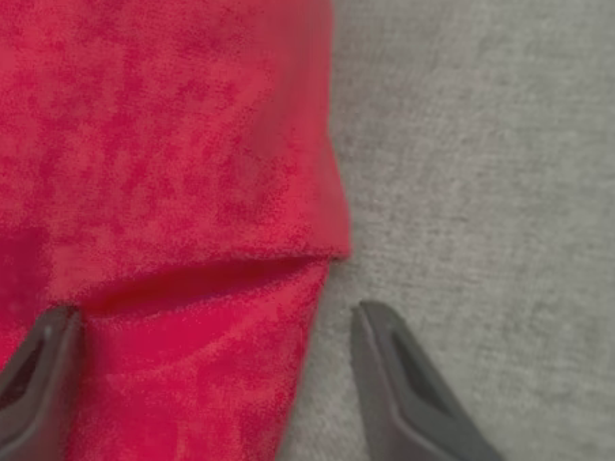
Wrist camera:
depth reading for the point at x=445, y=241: 10.0 cm.
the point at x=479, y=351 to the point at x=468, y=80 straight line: 4.9 cm.
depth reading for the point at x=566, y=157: 10.3 cm.
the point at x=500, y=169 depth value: 10.5 cm.
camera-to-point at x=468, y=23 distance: 12.5 cm.
